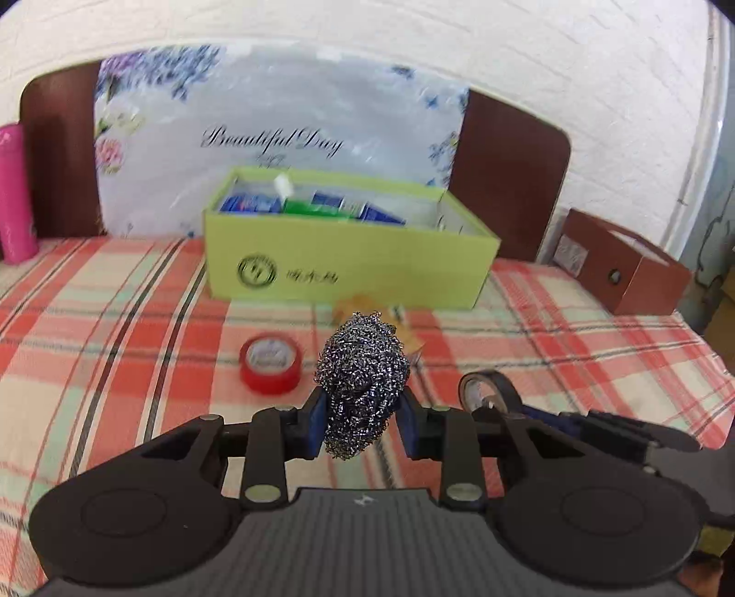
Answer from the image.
Q1. The brown box @ column 629, row 274 — depth?
(A) 0.40 m
(B) 0.25 m
A1. A

Q2. Give an estimate of the distance between the brown box @ column 629, row 274 and the red tape roll @ column 271, row 359.
(A) 0.89 m
(B) 0.51 m
A2. B

Q3. How much jaw opening does the red tape roll require?
(A) 0.19 m
(B) 0.09 m
(C) 0.04 m
(D) 0.39 m
A3. C

Q4. Please estimate how far the green box @ column 264, row 256 lies from the plaid cloth @ column 118, row 347.
(A) 0.23 m
(B) 0.10 m
(C) 0.07 m
(D) 0.15 m
A4. D

Q5. Range to the plaid cloth?
(A) 0.23 m
(B) 0.54 m
(C) 0.83 m
(D) 0.35 m
A5. A

Q6. What's farther from the viewpoint: the red tape roll or the green box @ column 264, row 256?
(A) the green box
(B) the red tape roll
A6. A

